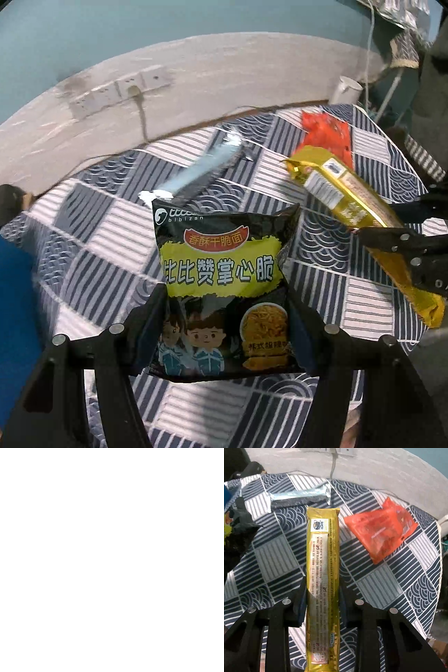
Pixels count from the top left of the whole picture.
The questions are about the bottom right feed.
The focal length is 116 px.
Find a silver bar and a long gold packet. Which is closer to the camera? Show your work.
Silver bar: pixel (300, 495), depth ≈ 21.5 cm
Long gold packet: pixel (322, 561), depth ≈ 10.1 cm
Depths: 10.1 < 21.5
Answer: long gold packet
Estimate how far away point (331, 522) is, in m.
0.117
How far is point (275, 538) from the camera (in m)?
0.223
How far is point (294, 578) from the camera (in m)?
0.199
